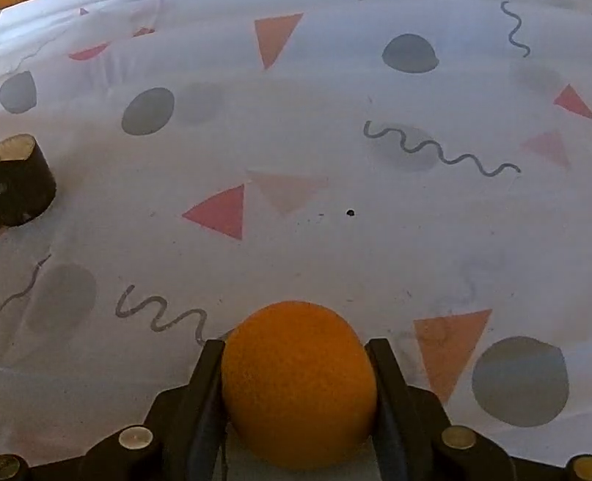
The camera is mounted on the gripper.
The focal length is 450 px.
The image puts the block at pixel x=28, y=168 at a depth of sixteen centimetres.
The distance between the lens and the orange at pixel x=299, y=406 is nine centimetres.
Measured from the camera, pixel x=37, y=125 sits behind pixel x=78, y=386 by nine centimetres.
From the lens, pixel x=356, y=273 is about fourteen centimetres away.
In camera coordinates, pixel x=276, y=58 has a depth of twenty-two centimetres.
